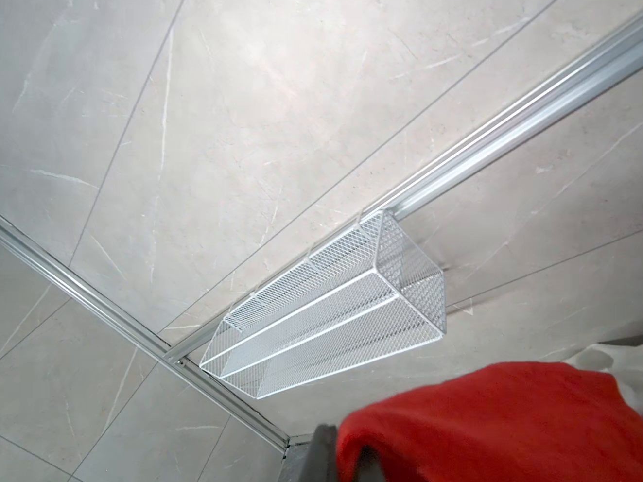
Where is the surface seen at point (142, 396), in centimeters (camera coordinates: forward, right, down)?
(83.6, -44.5, 36.5)

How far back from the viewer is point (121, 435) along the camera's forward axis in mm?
778

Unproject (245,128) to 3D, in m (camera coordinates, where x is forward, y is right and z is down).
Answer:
(0.440, -0.098, -0.137)

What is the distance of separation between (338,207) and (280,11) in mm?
222

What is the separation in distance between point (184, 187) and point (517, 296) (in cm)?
52.6

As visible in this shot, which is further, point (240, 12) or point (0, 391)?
point (0, 391)

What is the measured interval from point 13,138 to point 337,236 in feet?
1.973

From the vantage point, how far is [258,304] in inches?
23.77

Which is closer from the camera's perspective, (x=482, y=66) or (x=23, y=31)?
(x=482, y=66)

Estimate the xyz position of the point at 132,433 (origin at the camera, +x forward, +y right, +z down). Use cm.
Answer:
(79.2, -44.6, 43.0)

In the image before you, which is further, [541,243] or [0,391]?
[0,391]

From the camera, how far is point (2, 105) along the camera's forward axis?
22.73 inches

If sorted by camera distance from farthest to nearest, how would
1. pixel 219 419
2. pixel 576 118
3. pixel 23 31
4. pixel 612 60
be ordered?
pixel 219 419
pixel 23 31
pixel 576 118
pixel 612 60

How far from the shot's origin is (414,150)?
15.17 inches

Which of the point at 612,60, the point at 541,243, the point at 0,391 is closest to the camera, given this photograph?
the point at 612,60

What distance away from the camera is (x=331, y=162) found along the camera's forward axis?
1.407 feet

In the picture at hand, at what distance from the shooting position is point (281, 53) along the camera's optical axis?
0.373 metres

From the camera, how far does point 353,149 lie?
409mm

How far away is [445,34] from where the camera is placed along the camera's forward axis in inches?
12.33

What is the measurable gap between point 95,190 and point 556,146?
2.317ft

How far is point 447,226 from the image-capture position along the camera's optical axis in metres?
0.426

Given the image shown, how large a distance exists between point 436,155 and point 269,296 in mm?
356

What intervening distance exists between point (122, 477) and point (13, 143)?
0.678 metres
